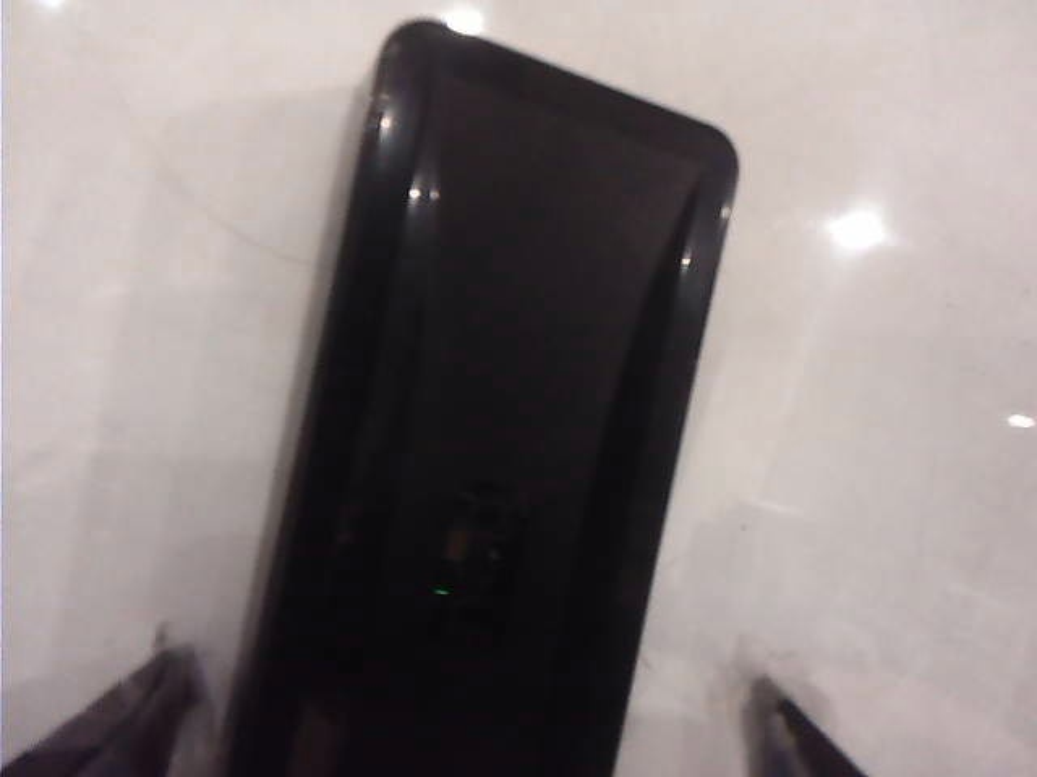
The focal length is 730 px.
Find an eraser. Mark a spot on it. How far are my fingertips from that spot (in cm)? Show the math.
Where the fingertips would meet: pixel (460, 684), depth ≈ 9.5 cm
Eraser: pixel (504, 420), depth ≈ 10.3 cm
Forward = object depth − fingertip depth = 10.3 − 9.5 = 0.8 cm
Right of the fingertips ≈ 0.5 cm
Down from the fingertips ≈ -3.4 cm
Total distance = √(forward² + right² + down²) = √(0.8² + 0.5² + (-3.4)²) = 3.5 cm
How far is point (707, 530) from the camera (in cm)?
12.6
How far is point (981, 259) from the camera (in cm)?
13.7
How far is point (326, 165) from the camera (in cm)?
10.8
